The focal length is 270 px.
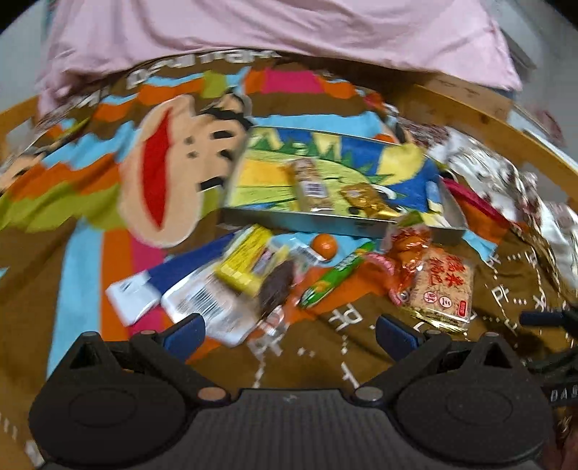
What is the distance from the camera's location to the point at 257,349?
19.5cm

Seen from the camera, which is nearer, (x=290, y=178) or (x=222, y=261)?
(x=222, y=261)

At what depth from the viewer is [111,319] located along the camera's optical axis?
0.624 ft

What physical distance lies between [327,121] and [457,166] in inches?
11.67

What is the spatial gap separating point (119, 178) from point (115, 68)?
52.1 cm

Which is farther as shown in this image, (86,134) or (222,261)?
(86,134)

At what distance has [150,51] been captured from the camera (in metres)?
0.493

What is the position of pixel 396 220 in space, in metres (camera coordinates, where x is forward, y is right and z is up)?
(0.311, 0.130, 0.038)

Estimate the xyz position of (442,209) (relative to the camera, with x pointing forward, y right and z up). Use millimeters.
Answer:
(390, 252, 70)

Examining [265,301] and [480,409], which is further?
[265,301]

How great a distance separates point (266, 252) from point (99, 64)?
2.462 feet

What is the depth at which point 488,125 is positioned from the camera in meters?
0.461

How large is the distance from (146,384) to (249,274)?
18.6cm

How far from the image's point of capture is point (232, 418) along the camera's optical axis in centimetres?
5.1

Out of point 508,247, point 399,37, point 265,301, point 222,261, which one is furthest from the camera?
point 399,37

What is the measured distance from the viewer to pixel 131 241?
27.0 cm

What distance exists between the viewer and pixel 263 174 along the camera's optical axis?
0.423 metres

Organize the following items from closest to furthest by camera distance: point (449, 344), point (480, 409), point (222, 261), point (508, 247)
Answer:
1. point (480, 409)
2. point (449, 344)
3. point (222, 261)
4. point (508, 247)

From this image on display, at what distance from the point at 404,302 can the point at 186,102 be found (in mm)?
490

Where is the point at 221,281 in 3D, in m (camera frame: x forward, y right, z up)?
(0.245, -0.065, -0.028)

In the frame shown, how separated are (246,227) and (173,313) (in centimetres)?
13.3

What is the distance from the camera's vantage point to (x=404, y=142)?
519 mm

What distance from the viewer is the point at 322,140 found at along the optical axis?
0.487 m
